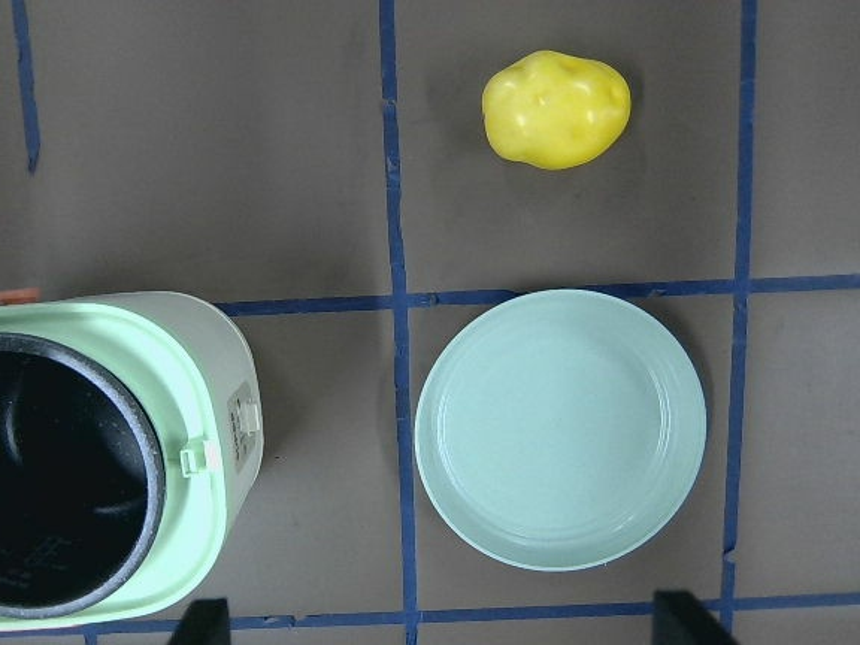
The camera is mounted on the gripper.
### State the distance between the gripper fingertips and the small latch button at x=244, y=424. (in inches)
roughly 10.1 in

